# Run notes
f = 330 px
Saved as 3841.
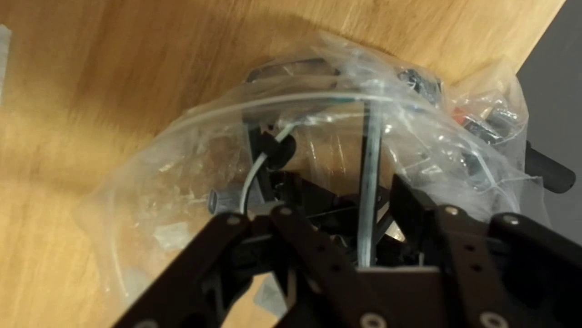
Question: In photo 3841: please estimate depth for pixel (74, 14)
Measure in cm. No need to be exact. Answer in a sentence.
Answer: Pixel (74, 14) sits 17 centimetres from the camera.

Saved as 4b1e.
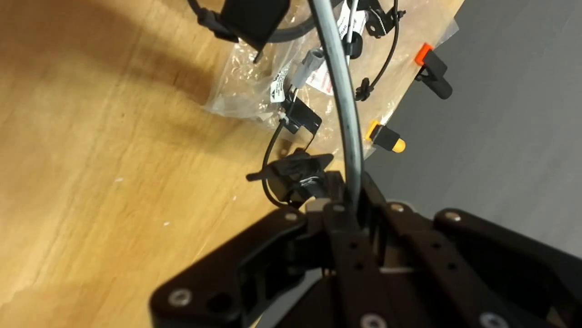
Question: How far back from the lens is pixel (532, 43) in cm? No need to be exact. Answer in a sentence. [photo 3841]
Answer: Seen from the camera, pixel (532, 43) lies at a depth of 26 centimetres.

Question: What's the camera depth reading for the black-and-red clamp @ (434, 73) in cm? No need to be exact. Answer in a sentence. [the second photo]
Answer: Along the camera's viewing axis, the black-and-red clamp @ (434, 73) is 46 centimetres out.

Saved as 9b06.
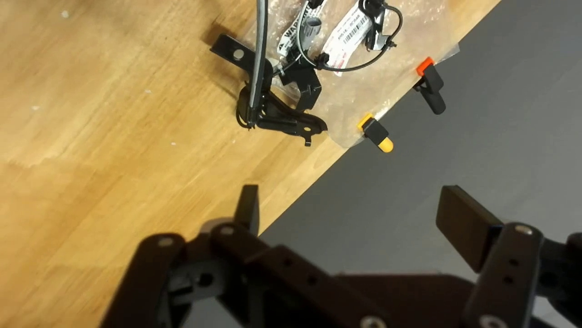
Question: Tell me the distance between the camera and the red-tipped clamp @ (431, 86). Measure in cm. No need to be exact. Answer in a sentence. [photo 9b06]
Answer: The range from the camera to the red-tipped clamp @ (431, 86) is 52 centimetres.

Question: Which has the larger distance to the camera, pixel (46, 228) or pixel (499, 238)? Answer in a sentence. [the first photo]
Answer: Of pixel (46, 228) and pixel (499, 238), the one with the larger depth is pixel (46, 228).

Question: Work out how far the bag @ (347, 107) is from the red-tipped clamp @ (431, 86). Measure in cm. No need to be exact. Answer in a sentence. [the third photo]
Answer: The estimated distance from the red-tipped clamp @ (431, 86) to the bag @ (347, 107) is 14 centimetres.

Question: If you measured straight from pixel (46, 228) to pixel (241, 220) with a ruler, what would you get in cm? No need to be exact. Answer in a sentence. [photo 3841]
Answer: From pixel (46, 228) to pixel (241, 220) it is 17 centimetres.

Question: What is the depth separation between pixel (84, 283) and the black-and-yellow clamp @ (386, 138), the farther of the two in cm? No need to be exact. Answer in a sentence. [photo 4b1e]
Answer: Relative to the camera, the black-and-yellow clamp @ (386, 138) is deeper than pixel (84, 283) by 17 centimetres.

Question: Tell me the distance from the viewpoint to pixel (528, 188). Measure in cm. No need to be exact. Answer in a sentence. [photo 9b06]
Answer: The camera is separated from pixel (528, 188) by 67 centimetres.

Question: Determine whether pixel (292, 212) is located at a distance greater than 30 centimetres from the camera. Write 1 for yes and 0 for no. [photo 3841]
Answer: 0

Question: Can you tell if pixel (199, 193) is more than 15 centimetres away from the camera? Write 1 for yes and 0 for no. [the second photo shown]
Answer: 1

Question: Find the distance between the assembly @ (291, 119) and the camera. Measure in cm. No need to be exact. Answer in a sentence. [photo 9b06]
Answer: The estimated depth of the assembly @ (291, 119) from the camera is 37 centimetres.

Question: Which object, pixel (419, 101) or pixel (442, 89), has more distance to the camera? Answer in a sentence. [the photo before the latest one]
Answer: Of pixel (419, 101) and pixel (442, 89), the one with the larger depth is pixel (419, 101).

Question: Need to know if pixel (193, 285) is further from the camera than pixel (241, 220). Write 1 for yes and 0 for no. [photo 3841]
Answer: 0

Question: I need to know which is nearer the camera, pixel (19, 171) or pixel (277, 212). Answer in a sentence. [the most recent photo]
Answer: Measured from the camera, the closer of pixel (19, 171) and pixel (277, 212) is pixel (19, 171).

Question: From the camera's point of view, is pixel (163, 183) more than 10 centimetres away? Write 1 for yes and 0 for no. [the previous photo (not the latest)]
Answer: 1

